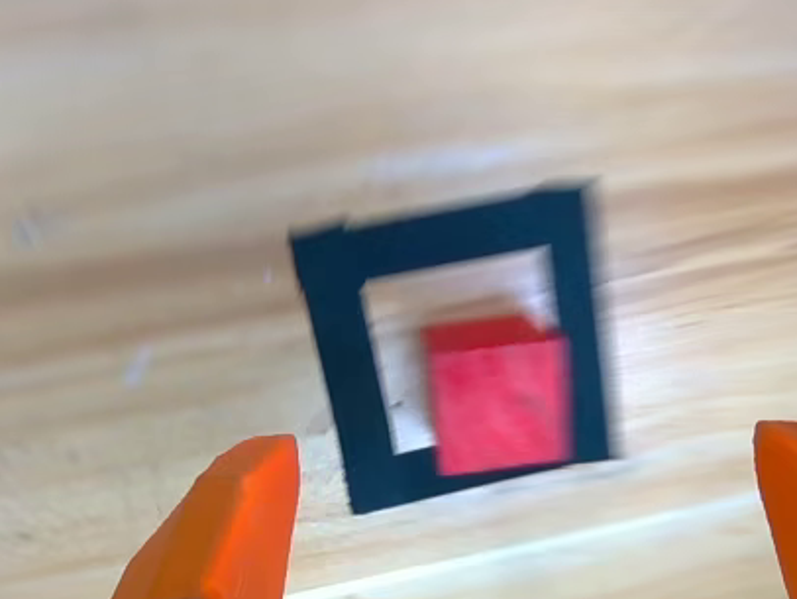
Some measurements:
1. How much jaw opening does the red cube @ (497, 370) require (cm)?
About 4.2 cm.
